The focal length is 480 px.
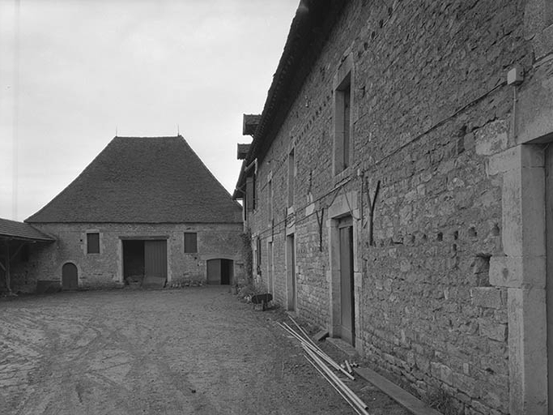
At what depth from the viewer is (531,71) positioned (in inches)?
121

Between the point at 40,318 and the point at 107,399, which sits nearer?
the point at 107,399

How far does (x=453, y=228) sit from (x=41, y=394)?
460 cm

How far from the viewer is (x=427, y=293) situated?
4.44 meters

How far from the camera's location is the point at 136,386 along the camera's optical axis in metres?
5.54

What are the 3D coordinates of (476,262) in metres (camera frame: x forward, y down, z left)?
(3.66, 0.42, -1.53)

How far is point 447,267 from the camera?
4.09 meters

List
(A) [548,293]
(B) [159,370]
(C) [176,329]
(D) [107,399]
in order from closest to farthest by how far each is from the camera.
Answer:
(A) [548,293] → (D) [107,399] → (B) [159,370] → (C) [176,329]

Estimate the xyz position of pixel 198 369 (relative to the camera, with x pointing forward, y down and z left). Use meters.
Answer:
(6.39, 2.15, 1.03)

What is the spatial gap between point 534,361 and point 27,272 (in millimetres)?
25453

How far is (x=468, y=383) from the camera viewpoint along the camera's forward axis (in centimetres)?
369

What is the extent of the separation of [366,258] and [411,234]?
4.50 feet

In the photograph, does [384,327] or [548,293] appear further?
[384,327]

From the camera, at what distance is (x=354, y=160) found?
6.63 meters

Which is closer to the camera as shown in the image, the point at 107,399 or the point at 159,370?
the point at 107,399

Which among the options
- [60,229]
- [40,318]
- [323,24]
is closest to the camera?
[323,24]

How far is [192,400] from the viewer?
5010mm

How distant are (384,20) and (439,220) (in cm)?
261

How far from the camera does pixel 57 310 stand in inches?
575

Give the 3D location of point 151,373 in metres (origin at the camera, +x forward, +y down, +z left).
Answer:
(6.15, 2.12, 1.61)

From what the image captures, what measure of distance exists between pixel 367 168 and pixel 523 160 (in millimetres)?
2940

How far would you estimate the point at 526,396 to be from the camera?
3023 millimetres

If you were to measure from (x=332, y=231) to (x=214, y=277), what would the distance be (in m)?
18.9
